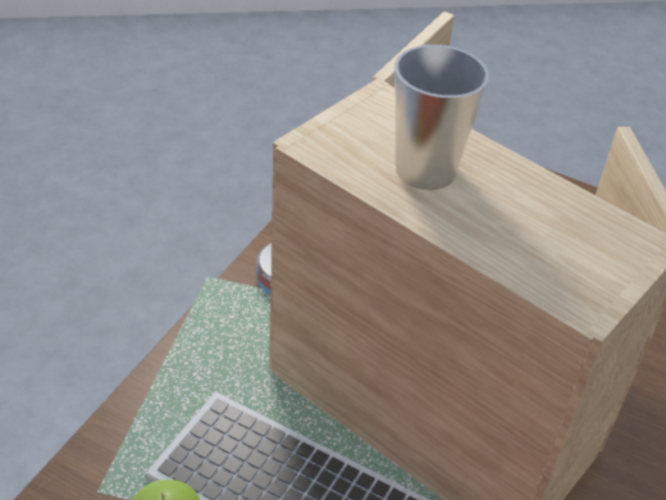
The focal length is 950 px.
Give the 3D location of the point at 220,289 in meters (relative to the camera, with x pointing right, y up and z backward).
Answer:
(-0.145, -0.051, -1.251)

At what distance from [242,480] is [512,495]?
0.289 metres

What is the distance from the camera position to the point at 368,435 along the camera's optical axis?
3.538 feet

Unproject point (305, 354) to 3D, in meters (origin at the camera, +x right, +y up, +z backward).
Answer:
(-0.031, -0.118, -1.081)

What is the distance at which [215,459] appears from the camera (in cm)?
104.4

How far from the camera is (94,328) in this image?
236.1 cm

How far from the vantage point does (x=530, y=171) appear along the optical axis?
92.0 cm

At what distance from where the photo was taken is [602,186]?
1.028m

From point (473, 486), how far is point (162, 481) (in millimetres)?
318

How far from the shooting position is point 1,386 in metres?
2.222

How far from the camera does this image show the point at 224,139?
2.937 meters

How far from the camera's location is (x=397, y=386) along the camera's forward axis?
3.243ft

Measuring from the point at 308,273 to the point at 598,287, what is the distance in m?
0.315

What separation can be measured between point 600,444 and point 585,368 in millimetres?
307

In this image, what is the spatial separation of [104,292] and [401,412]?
158.1 centimetres

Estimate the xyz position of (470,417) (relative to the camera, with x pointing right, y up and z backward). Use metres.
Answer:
(0.135, -0.164, -0.930)

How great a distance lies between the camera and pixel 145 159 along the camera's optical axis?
9.325 ft
